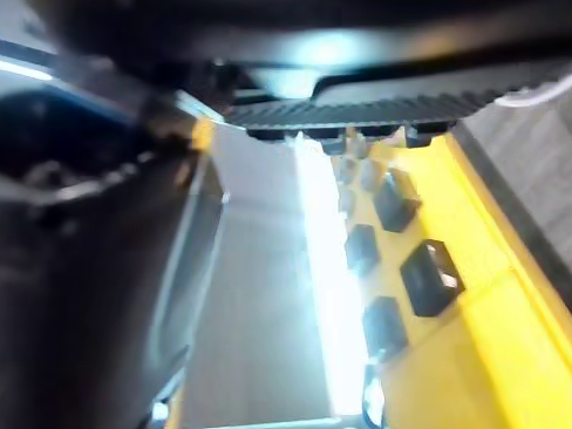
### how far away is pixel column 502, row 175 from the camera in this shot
0.786 m, roughly.

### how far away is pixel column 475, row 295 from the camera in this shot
0.578 m, roughly.

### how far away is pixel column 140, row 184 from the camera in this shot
0.051 m, roughly.

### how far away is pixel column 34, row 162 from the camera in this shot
0.051 m, roughly.

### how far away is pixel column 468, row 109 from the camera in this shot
0.070 m, roughly.

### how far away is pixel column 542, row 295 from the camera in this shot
0.510 m, roughly.

